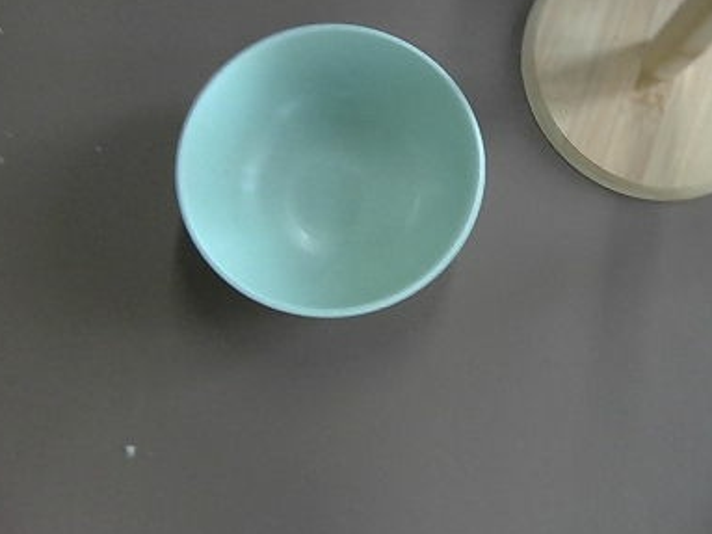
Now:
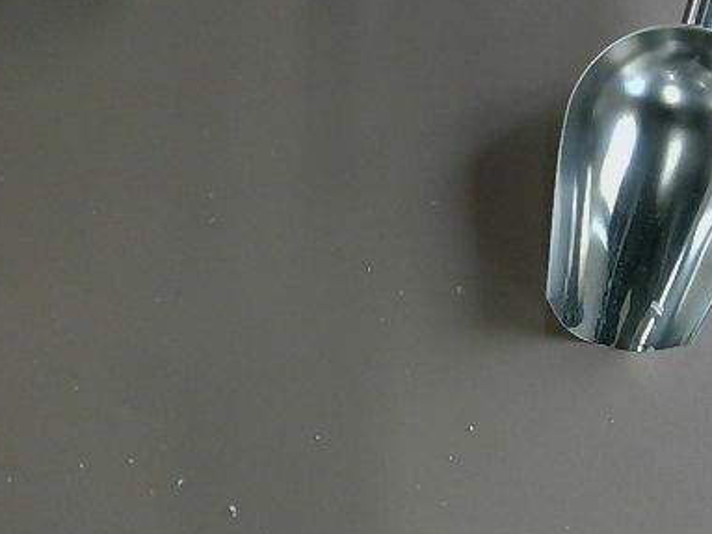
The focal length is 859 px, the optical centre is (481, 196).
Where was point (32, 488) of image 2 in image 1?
out of view
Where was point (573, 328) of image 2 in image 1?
out of view
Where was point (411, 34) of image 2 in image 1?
[689, 423]
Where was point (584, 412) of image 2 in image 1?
out of view
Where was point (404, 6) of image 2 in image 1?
[684, 393]
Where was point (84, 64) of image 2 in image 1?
[369, 409]
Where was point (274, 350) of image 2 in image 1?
out of view
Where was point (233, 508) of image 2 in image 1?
out of view
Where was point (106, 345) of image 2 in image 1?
out of view
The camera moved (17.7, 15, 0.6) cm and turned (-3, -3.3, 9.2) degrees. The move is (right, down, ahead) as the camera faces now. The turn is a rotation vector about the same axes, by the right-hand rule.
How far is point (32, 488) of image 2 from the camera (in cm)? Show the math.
In image 1: out of view, so can't triangulate
Depth ≈ 38.6 cm
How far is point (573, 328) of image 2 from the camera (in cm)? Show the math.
In image 1: out of view, so can't triangulate
Depth ≈ 39.0 cm
